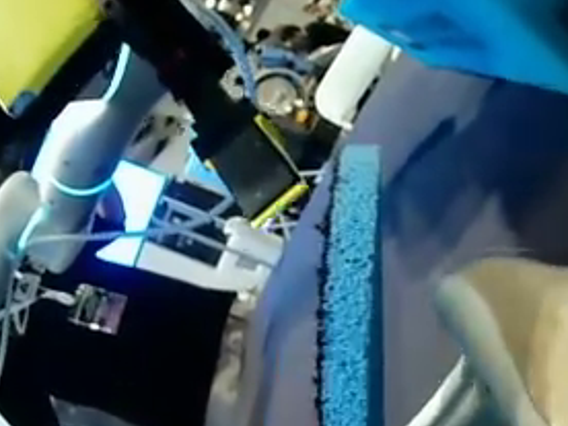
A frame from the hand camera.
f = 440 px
**Question:** Is it the spot at pixel column 315, row 60 or the spot at pixel column 274, row 7 that's closer to the camera?
**Answer:** spot at pixel column 315, row 60

**Question:** Is it the spot at pixel column 387, row 369 or the spot at pixel column 342, row 122 that's closer to the camera?
**Answer:** spot at pixel column 387, row 369

**Question:** Is it the spot at pixel column 48, row 410 or the spot at pixel column 540, row 169 that's closer to the camera?
**Answer:** spot at pixel column 540, row 169

